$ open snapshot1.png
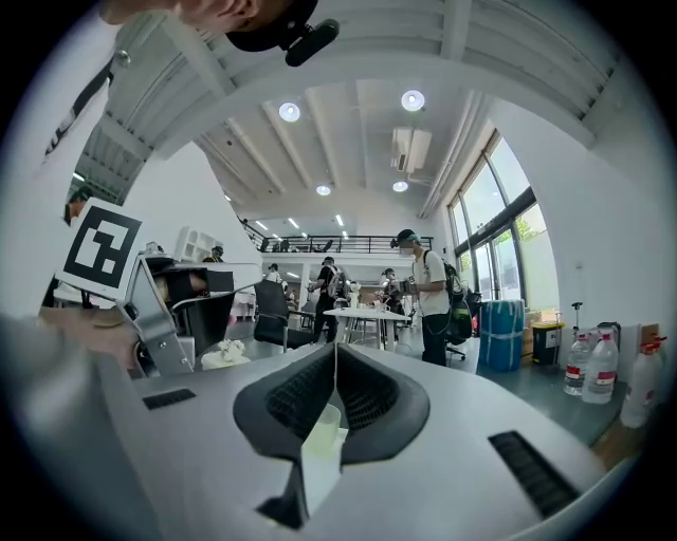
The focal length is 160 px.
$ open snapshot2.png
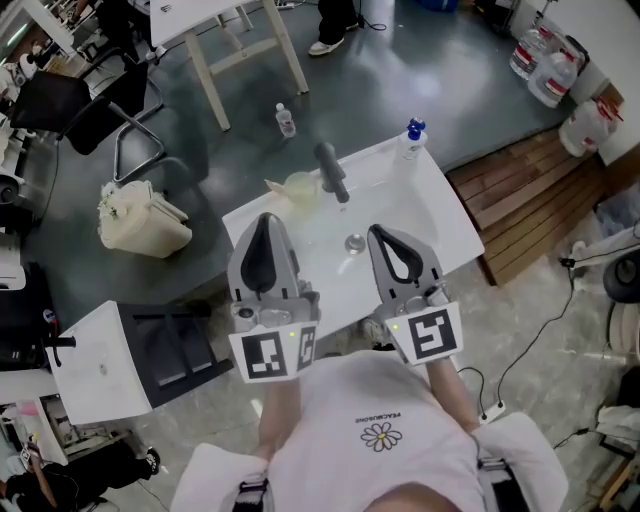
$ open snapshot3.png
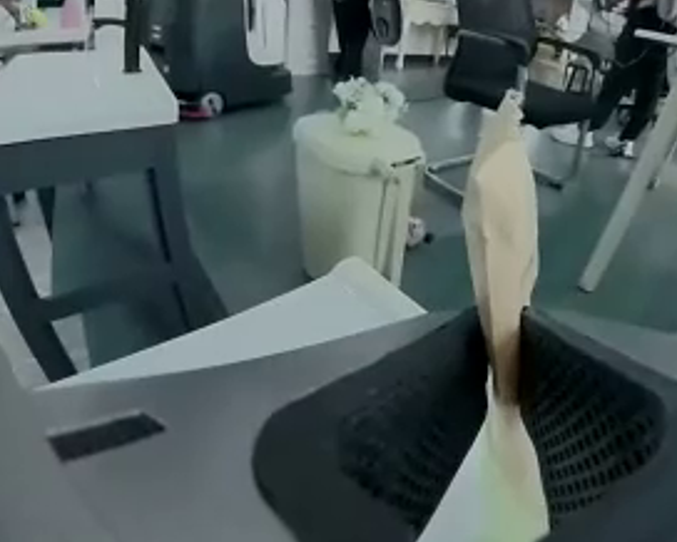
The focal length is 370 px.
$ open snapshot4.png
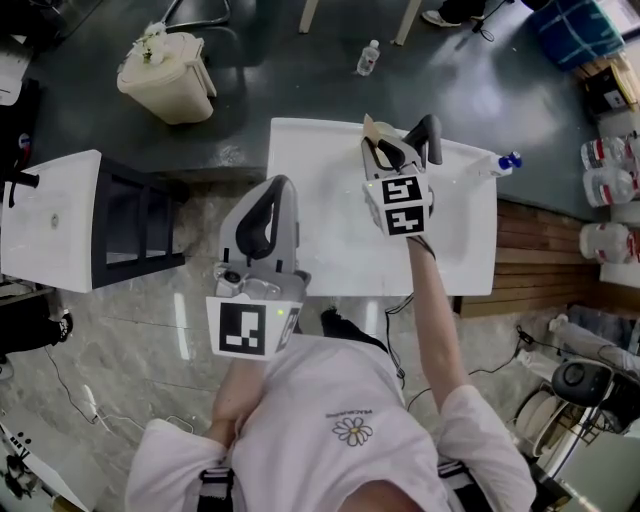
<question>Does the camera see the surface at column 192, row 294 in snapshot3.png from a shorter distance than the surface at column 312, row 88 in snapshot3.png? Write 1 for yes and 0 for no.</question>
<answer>1</answer>
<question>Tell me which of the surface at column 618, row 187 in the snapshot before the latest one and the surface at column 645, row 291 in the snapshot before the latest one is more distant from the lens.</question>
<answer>the surface at column 618, row 187 in the snapshot before the latest one</answer>
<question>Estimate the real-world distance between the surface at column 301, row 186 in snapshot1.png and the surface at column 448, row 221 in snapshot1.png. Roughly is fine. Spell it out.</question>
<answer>six hundred thirty-two centimetres</answer>
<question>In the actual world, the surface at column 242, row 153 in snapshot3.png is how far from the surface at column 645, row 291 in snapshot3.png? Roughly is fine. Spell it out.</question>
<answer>one hundred sixty-eight centimetres</answer>
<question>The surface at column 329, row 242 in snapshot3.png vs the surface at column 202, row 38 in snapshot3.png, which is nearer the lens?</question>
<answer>the surface at column 329, row 242 in snapshot3.png</answer>
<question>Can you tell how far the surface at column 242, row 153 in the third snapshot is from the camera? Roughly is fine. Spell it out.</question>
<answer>one hundred seventy-three centimetres</answer>
